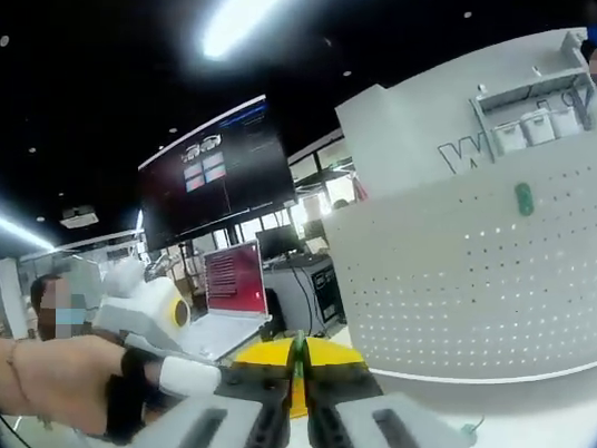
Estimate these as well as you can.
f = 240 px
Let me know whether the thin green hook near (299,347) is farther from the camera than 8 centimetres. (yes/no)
Yes
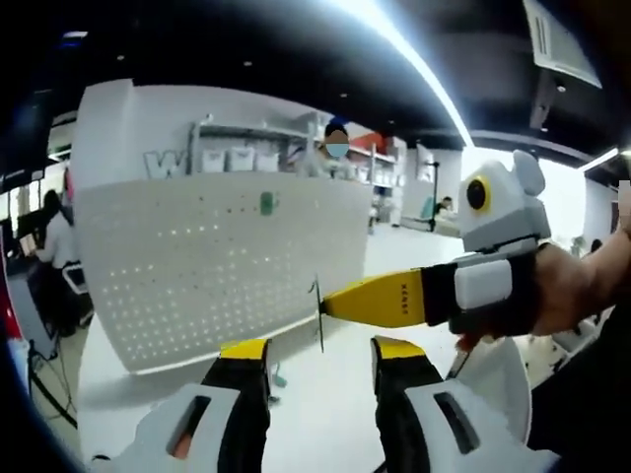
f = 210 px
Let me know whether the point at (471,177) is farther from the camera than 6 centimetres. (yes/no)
Yes
